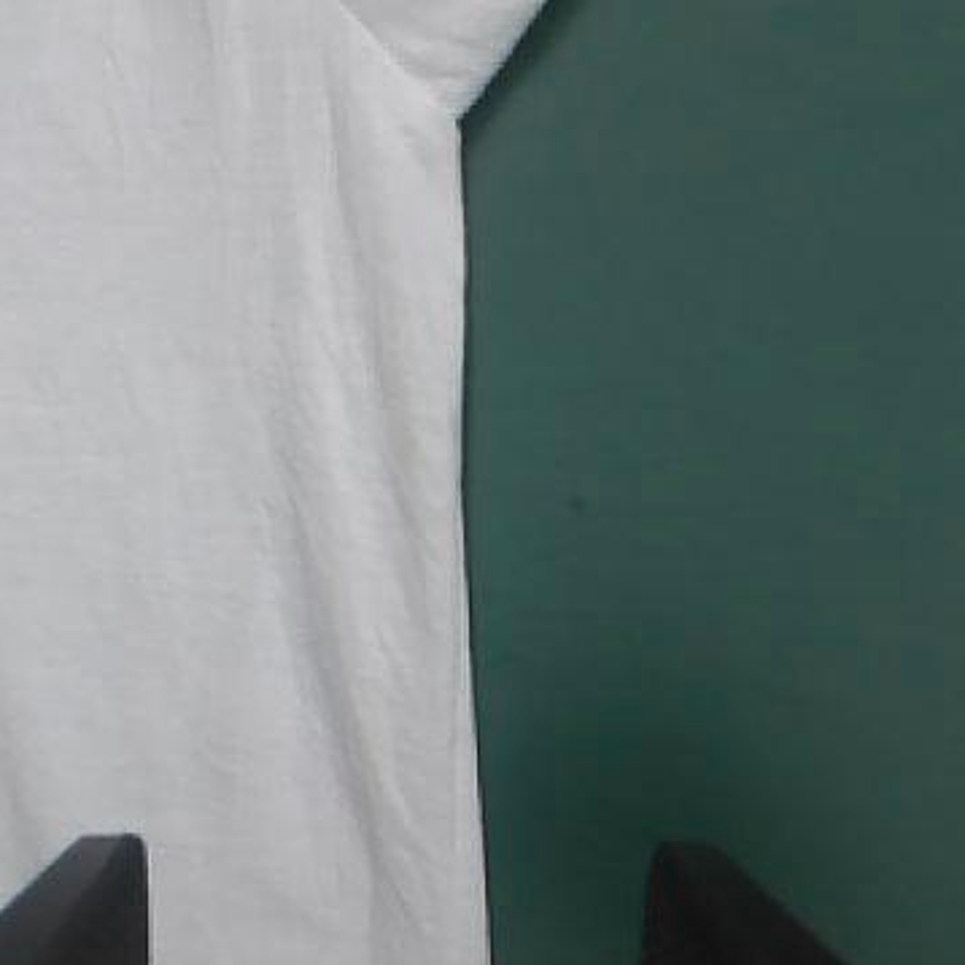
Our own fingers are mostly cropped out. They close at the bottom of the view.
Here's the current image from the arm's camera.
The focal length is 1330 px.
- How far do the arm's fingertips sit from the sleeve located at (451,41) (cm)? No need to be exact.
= 24
